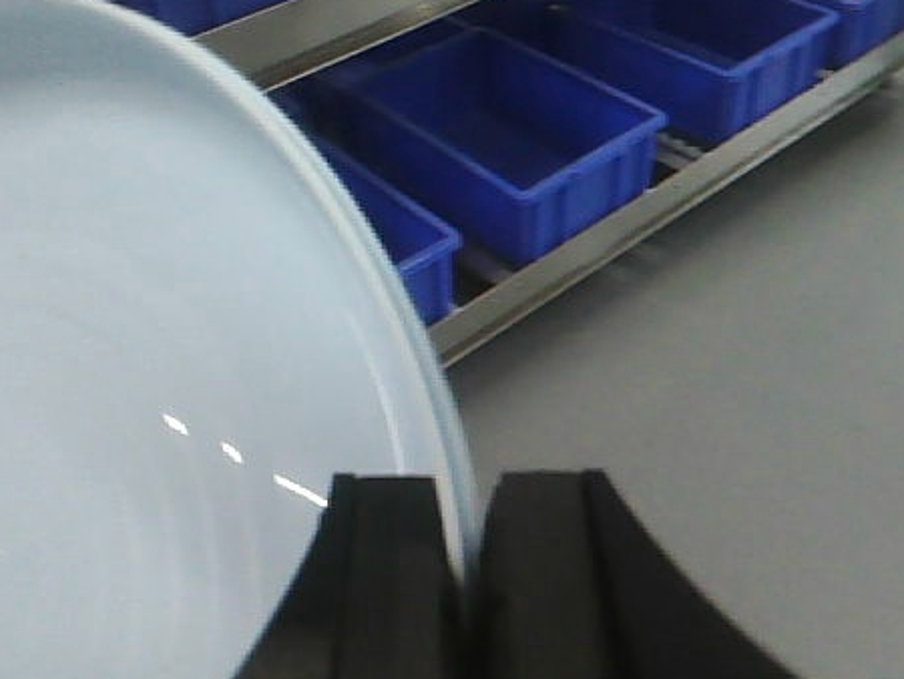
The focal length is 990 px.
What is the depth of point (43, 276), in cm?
19.4
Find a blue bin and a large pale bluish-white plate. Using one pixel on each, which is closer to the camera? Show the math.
Blue bin: pixel (730, 45), depth ~ 212.2 cm
Large pale bluish-white plate: pixel (117, 326), depth ~ 19.4 cm
Depths: 19.4 < 212.2
Answer: large pale bluish-white plate
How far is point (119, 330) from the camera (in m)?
0.19
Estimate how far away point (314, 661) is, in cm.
8.6
